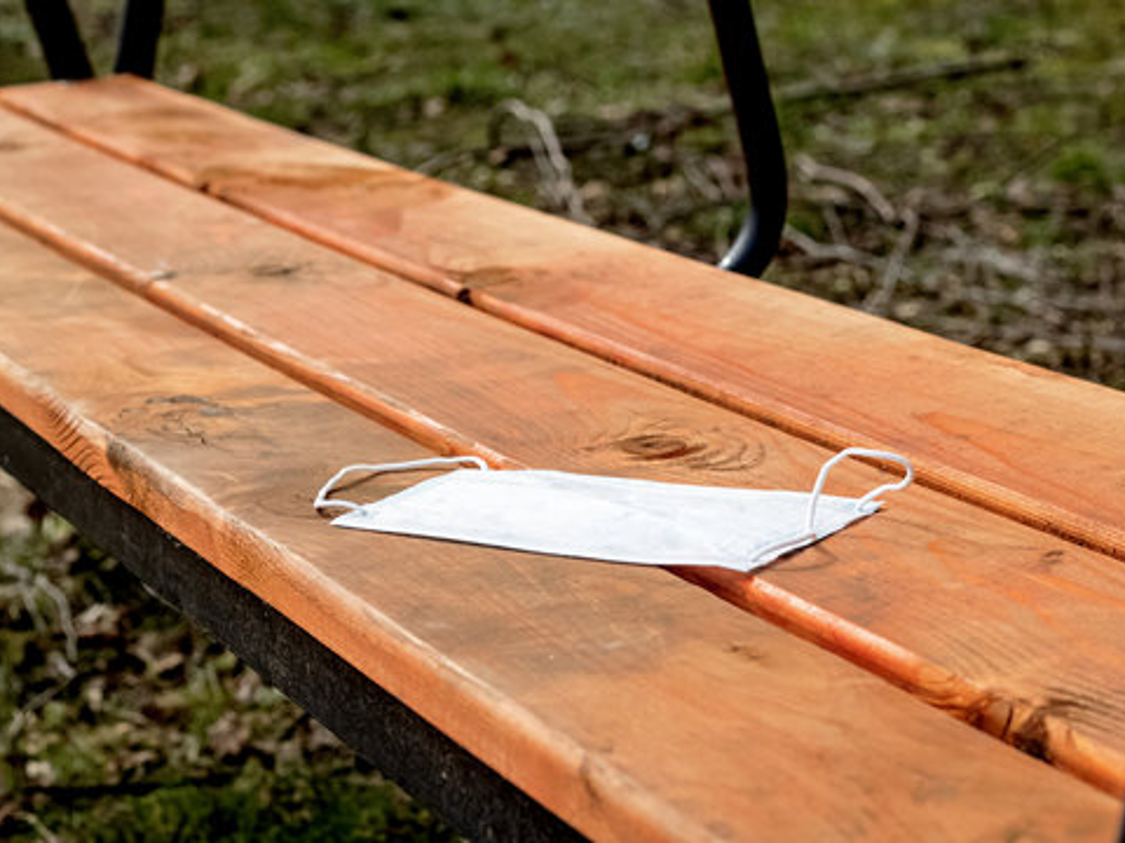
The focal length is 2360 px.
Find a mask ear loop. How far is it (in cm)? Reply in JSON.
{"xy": [390, 469], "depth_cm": 73.8}
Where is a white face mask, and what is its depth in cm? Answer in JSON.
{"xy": [610, 513], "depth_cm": 69.6}
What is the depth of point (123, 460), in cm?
76.1
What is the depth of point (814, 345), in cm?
84.2
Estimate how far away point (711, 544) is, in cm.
67.7
